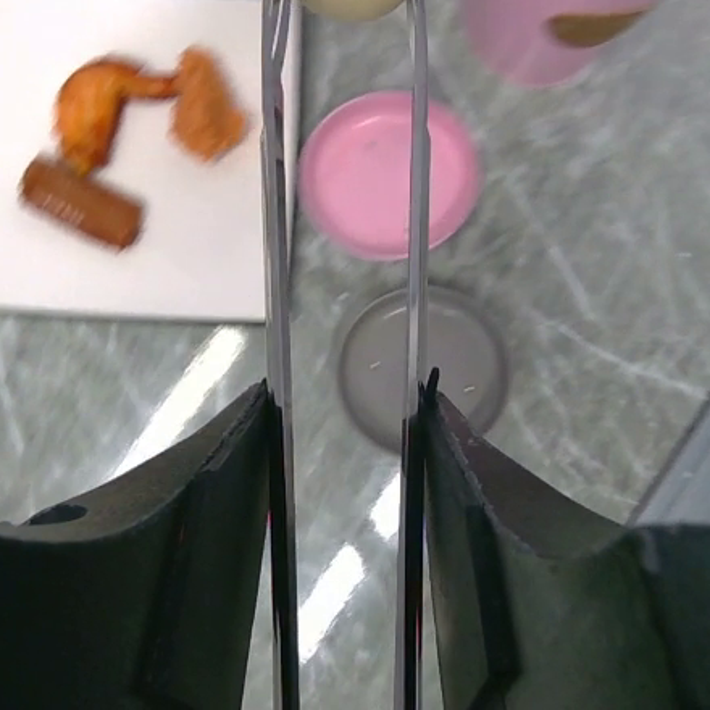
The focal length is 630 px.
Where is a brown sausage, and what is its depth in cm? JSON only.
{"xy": [75, 200], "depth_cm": 38.4}
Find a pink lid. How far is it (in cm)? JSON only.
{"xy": [354, 165], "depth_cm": 42.1}
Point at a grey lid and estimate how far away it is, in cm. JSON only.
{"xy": [465, 350], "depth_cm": 41.9}
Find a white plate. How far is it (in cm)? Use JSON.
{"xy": [28, 28], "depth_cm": 39.3}
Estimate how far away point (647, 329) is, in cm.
44.7
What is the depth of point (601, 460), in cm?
44.2
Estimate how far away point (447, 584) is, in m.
0.093
